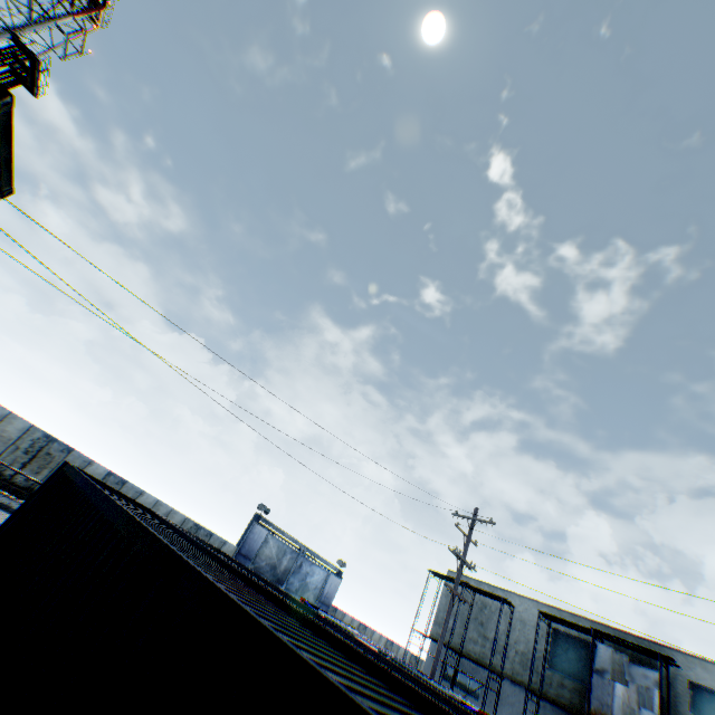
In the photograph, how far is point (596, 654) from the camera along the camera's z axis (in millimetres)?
20469

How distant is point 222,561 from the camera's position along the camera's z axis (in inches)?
253

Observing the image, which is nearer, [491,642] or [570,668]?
[570,668]

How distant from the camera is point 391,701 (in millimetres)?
2777

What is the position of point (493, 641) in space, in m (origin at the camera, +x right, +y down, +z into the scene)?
(8.98, 18.80, 23.64)

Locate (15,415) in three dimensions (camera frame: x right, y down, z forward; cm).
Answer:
(-1919, 322, 2003)

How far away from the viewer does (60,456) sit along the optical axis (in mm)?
21156

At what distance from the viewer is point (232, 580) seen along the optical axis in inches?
195

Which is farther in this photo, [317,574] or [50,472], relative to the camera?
[317,574]

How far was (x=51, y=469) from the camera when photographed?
68.3 feet

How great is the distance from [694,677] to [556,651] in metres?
6.94

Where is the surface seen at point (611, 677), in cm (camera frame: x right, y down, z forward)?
(1384, 1743, 1947)

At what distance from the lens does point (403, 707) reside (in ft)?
9.21

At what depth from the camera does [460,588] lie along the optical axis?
29672 mm

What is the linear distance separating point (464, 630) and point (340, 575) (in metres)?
11.9

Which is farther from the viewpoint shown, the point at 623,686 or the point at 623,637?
the point at 623,637

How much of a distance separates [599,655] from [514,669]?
21.1 feet

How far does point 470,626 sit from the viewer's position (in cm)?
2738

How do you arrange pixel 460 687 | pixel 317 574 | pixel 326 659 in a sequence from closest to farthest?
pixel 326 659
pixel 460 687
pixel 317 574

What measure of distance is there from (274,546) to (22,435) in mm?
18998

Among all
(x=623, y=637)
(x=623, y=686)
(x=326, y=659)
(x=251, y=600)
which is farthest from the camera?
(x=623, y=637)

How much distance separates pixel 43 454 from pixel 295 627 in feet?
80.0

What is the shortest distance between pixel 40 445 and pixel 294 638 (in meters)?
25.0
